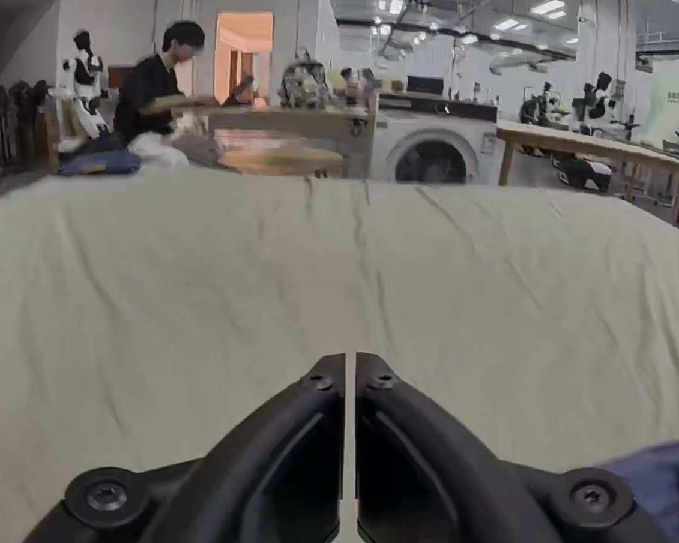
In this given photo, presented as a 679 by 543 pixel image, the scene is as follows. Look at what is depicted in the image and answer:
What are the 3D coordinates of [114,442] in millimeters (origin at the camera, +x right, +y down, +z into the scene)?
(-184, 153, 228)

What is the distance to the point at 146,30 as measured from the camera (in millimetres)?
4413

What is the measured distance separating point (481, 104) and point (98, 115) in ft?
12.188

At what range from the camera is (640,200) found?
3.324m

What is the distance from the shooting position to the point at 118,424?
9.58 inches

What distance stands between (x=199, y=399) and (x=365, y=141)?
4.821 feet

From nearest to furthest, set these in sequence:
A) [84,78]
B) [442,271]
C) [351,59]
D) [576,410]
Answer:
[576,410]
[442,271]
[84,78]
[351,59]

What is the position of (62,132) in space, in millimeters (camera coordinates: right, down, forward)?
(-3869, -1698, 3434)

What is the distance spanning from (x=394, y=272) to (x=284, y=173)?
1.254 meters

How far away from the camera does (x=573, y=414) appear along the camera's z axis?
0.928 ft

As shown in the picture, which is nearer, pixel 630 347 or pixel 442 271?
pixel 630 347

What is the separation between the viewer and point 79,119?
2686mm

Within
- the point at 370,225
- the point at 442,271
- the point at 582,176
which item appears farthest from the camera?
the point at 582,176

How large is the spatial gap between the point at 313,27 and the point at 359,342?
6525 millimetres

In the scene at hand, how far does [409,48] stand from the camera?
22.834ft

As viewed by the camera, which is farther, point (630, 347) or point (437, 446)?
point (630, 347)

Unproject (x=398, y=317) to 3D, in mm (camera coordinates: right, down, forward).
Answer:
(72, 58, 419)

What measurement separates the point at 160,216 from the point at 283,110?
1.111 metres

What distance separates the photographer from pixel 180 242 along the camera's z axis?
1.747 ft

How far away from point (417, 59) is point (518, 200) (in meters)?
8.024

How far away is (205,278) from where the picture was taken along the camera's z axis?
452mm

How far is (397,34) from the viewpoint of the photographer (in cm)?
685.4

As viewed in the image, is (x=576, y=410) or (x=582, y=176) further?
(x=582, y=176)
